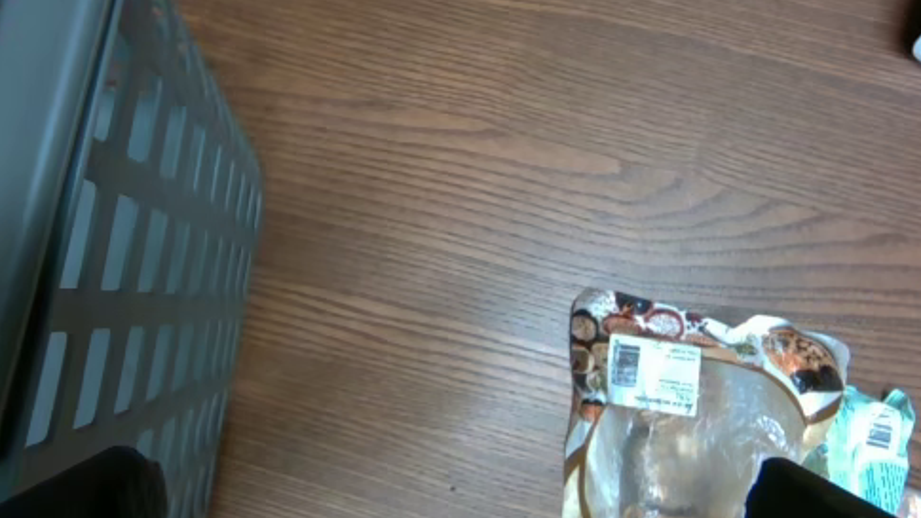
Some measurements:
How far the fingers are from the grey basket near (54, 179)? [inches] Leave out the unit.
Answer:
3.3
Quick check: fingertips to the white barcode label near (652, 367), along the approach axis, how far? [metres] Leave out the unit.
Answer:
0.211
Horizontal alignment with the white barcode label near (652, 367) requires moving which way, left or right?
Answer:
right
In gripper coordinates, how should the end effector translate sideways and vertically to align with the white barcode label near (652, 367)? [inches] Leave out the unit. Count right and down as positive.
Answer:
4.4, 5.0
